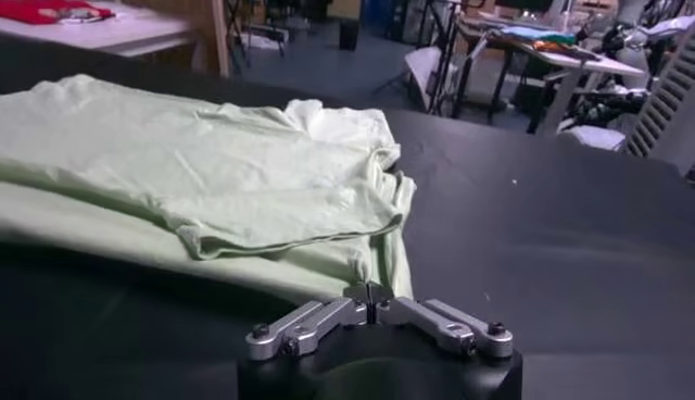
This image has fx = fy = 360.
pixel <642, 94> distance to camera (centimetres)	124
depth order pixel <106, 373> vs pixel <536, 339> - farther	pixel <536, 339>
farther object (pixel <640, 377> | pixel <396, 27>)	pixel <396, 27>
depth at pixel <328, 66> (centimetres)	409
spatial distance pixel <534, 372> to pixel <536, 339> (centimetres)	3
